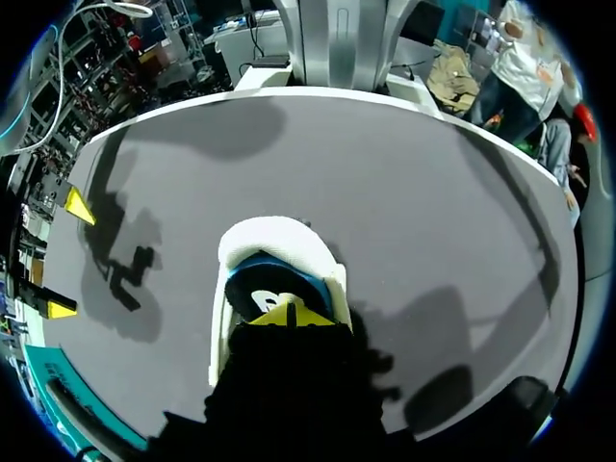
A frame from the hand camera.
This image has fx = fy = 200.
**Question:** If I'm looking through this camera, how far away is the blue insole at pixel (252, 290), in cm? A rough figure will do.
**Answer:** 10 centimeters

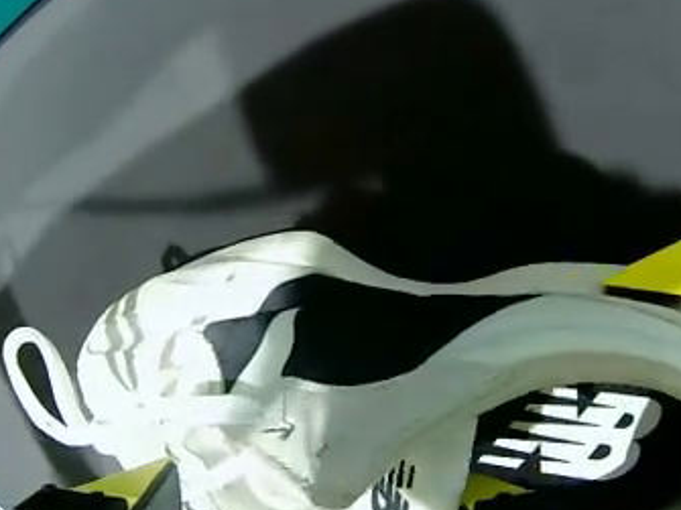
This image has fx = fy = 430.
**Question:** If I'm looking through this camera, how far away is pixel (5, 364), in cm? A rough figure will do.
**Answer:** 33 centimeters

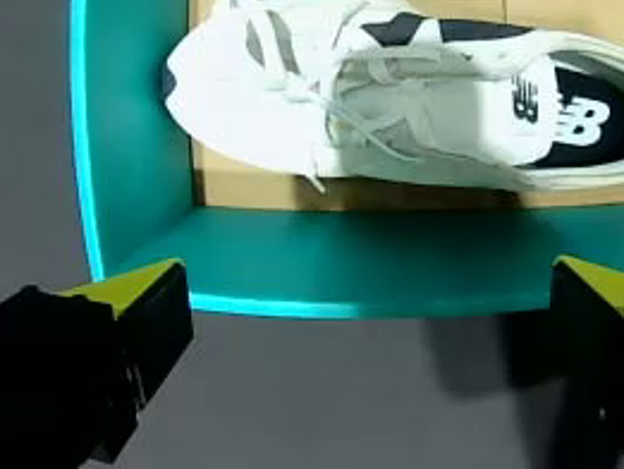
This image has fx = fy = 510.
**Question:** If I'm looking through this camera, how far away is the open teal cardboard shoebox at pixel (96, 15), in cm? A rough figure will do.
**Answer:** 19 centimeters

